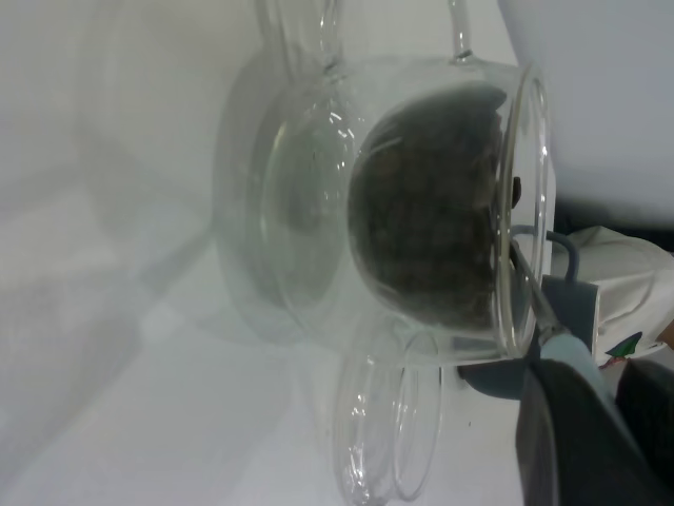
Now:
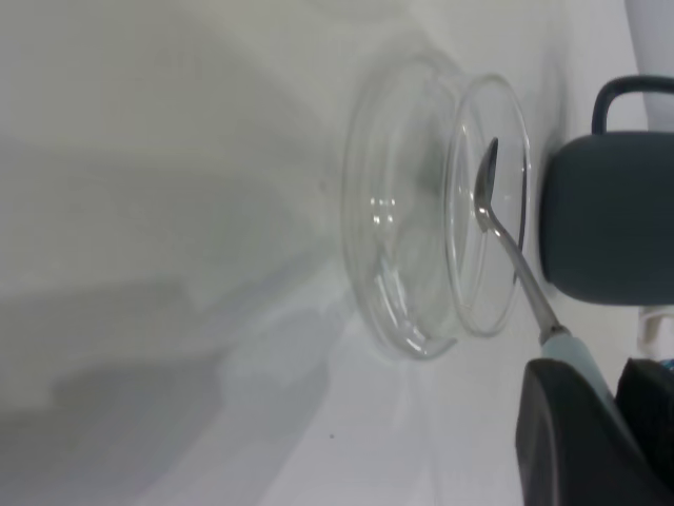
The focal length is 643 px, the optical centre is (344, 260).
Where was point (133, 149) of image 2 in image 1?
[239, 486]
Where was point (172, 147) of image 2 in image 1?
[254, 472]
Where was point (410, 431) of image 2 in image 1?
out of view
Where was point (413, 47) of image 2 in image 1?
[367, 311]
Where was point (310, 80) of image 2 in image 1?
[312, 382]
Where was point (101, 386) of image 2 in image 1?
out of view
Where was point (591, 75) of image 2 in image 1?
hidden
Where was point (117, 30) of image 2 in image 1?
[235, 434]
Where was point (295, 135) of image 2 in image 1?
[305, 419]
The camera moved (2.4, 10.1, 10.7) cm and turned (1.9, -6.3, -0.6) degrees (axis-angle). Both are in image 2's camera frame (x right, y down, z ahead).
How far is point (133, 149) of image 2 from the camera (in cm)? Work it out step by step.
Match in image 1: (239, 486)
Lens distortion: small
Without the rotation = (239, 486) rotated by (-1.9, 6.3, 0.6) degrees = (307, 507)
Disparity in y = 507 - 149 = 358 px
Pixels from centre = 507 - 260 = 247 px
Depth = (focal length · move down - pixels from centre · move ahead) / disparity = (643 · 10.1 - 247 · 10.7) / 358 = (6494.3 - 2642.9) / 358 = 3851.4 / 358 = 10.8 cm
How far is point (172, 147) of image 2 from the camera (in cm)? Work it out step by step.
Match in image 1: (254, 472)
Lens distortion: small
Without the rotation = (254, 472) rotated by (-1.9, 6.3, 0.6) degrees = (322, 493)
Disparity in y = 493 - 147 = 346 px
Pixels from centre = 493 - 260 = 233 px
Depth = (focal length · move down - pixels from centre · move ahead) / disparity = (643 · 10.1 - 233 · 10.7) / 346 = (6494.3 - 2493.1) / 346 = 4001.2 / 346 = 11.6 cm
